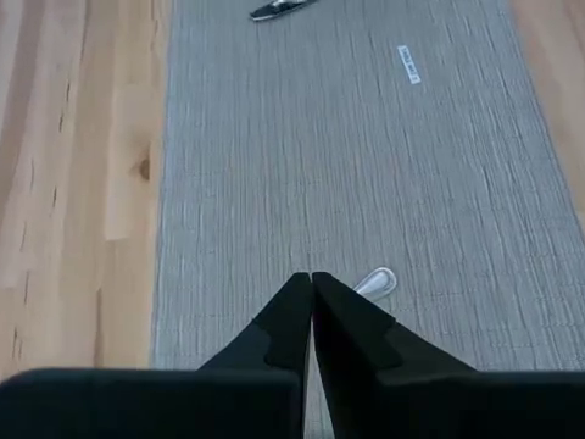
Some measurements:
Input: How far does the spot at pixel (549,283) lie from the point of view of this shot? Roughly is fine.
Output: approx. 32 centimetres
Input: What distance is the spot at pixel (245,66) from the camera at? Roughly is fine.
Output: approx. 42 centimetres
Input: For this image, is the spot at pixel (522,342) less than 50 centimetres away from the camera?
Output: yes
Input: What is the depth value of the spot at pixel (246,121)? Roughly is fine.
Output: approx. 40 centimetres
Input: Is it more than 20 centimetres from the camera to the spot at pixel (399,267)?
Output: yes
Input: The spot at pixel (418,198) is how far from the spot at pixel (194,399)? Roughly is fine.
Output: approx. 34 centimetres
